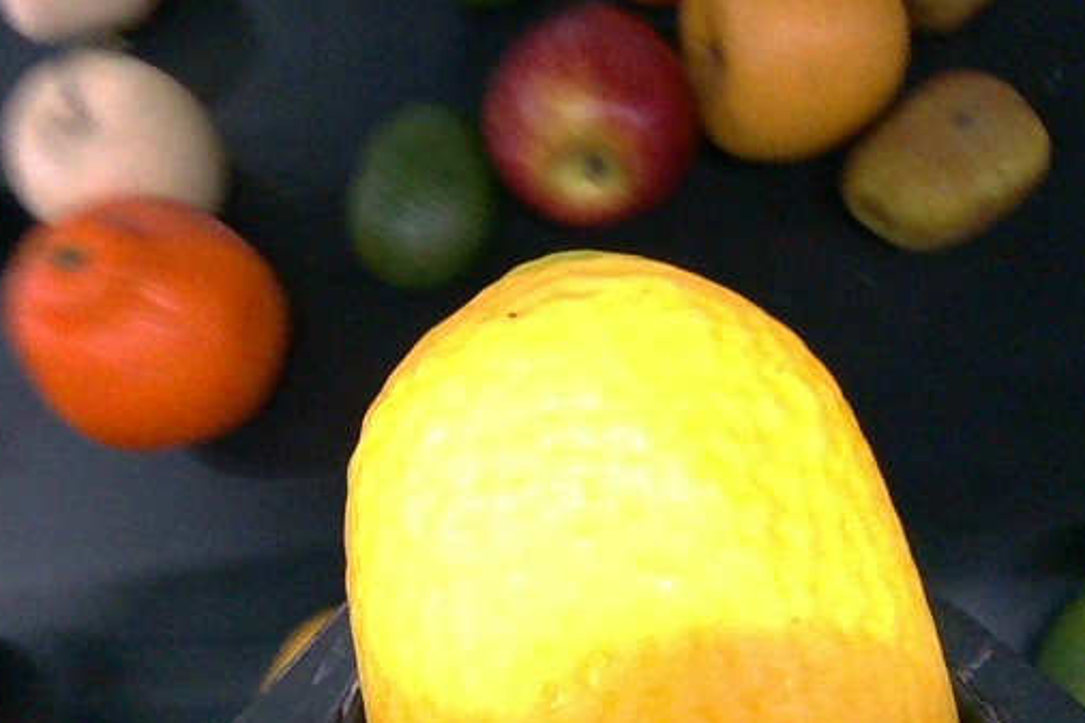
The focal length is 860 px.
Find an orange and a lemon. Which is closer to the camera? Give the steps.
Orange: pixel (146, 322), depth ~ 28.4 cm
Lemon: pixel (650, 664), depth ~ 6.3 cm
Comparison: 6.3 < 28.4
Closer: lemon
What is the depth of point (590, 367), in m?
0.07
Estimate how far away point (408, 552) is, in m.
0.07
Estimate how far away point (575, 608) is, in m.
0.06
